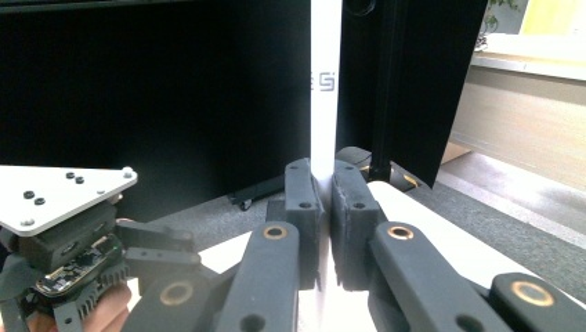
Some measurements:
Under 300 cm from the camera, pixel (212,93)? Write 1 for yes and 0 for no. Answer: 1
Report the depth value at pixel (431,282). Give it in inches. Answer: It's 2.2 in away.
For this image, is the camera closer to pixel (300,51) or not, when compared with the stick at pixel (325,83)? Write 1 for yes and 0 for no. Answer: 0
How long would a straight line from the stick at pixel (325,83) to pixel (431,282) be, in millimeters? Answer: Approximately 57 mm.
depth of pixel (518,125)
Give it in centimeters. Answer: 135.4 cm or so.
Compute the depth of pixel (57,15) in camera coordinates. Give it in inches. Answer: Somewhere near 36.1 in.
